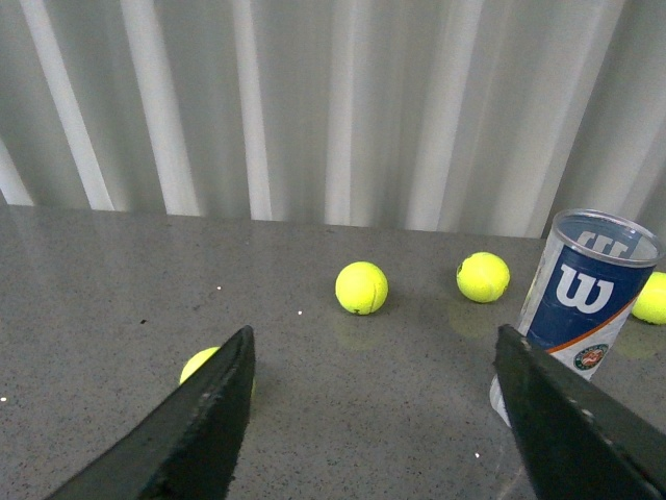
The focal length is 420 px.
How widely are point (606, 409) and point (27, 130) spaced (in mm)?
883

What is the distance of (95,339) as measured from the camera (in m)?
0.476

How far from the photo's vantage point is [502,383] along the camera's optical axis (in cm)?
9.6

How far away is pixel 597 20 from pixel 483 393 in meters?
0.509

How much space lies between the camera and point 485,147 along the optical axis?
0.674 meters

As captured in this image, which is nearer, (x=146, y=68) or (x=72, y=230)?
(x=146, y=68)

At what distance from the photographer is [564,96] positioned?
60.3cm

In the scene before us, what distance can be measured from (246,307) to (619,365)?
0.457m

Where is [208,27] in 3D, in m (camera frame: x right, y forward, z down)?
(-0.181, 0.601, -0.333)

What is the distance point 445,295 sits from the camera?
0.585 metres

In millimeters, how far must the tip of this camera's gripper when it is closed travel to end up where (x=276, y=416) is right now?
333

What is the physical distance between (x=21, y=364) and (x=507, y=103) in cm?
72.4

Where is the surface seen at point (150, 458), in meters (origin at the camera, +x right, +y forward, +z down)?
(-0.027, 0.061, 0.030)

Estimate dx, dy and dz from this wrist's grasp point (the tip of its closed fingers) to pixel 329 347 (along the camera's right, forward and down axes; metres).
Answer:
(-0.013, 0.382, 0.085)

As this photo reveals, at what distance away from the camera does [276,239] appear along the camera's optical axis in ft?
2.284

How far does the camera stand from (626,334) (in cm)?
53.1

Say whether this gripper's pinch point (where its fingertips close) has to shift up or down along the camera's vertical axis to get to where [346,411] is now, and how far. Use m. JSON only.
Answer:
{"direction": "down", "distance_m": 0.132}

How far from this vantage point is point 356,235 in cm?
72.2

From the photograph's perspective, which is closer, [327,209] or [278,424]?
[278,424]

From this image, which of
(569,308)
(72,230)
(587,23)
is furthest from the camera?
(72,230)

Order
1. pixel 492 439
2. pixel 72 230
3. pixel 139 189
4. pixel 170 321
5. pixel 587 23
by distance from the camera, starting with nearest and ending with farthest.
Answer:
1. pixel 492 439
2. pixel 170 321
3. pixel 587 23
4. pixel 72 230
5. pixel 139 189

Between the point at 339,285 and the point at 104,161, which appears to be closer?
the point at 339,285

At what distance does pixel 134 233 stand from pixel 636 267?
0.675 meters

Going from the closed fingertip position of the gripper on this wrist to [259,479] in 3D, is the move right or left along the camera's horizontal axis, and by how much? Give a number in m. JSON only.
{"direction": "left", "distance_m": 0.070}

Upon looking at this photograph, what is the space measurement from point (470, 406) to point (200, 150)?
0.564 meters

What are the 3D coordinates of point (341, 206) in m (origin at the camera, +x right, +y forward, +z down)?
(0.016, 0.730, -0.086)

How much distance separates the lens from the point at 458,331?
518mm
